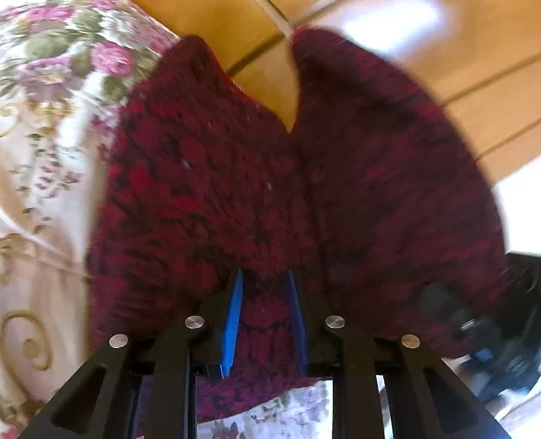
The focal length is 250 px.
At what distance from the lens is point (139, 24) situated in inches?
8.27

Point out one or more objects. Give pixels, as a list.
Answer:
- cream floral bedspread (22, 125)

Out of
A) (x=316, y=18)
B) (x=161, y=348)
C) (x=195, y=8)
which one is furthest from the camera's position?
(x=316, y=18)

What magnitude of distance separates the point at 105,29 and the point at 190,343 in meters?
0.300

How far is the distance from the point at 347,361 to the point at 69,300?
133 millimetres

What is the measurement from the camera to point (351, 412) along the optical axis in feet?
0.135

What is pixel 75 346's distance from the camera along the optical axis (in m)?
0.086

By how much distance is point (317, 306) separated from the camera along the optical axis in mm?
88

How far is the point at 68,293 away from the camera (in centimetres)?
9.6

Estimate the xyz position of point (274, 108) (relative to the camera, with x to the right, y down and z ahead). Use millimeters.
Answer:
(10, -250, 522)

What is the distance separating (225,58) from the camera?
40.2 cm

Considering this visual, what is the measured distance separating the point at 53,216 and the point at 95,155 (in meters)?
0.058

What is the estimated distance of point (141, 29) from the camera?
20.9 centimetres

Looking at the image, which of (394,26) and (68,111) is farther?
(394,26)

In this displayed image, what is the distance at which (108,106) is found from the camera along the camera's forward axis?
16.0cm

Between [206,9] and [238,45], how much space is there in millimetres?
99

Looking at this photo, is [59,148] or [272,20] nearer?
[59,148]

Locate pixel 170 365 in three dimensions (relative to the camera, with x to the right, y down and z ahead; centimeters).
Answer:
(-2.7, 4.0, 5.6)
